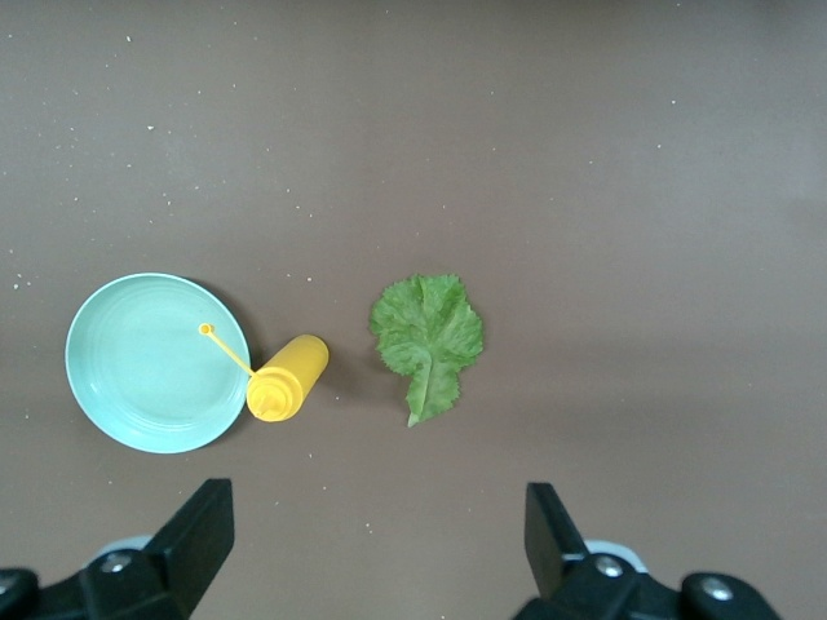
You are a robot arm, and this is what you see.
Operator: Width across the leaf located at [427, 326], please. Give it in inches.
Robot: ~4 inches.
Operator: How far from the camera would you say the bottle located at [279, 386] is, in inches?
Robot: ~16 inches.
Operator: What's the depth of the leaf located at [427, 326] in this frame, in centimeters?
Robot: ~54 centimeters.
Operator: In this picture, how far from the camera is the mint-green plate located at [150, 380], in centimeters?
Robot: ~55 centimeters.
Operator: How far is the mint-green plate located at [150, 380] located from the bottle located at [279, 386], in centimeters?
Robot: ~24 centimeters.
